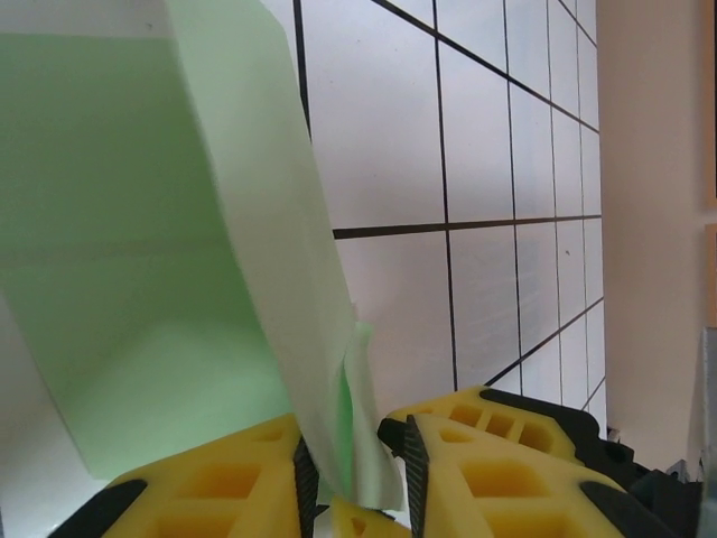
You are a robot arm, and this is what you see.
Q: So how far away from us is the folded paper near (x=134, y=247) in this picture (inches)? A rough figure will do. Leave out the unit.
A: 4
Q: So how far away from us is the surface at (x=207, y=334) in this picture (inches)? A rough figure will do. Leave out the unit.
A: 5
Q: So how far away from us is the surface at (x=30, y=120) in this picture (inches)? A rough figure will do. Leave out the unit.
A: 4
Q: So how far away from us is the surface at (x=450, y=335) in this picture (inches)? A rough figure will do. Leave out the unit.
A: 9
Q: So how far away from us is the surface at (x=221, y=138) in this picture (inches)? A rough figure will do. Leave out the unit.
A: 5
Q: So how far away from us is the surface at (x=522, y=47) in this picture (inches)? A rough figure will do. Leave out the unit.
A: 13
Q: The surface at (x=436, y=482): more than 2 inches from the lens or not? Write 1 for yes and 0 for no.
A: 1
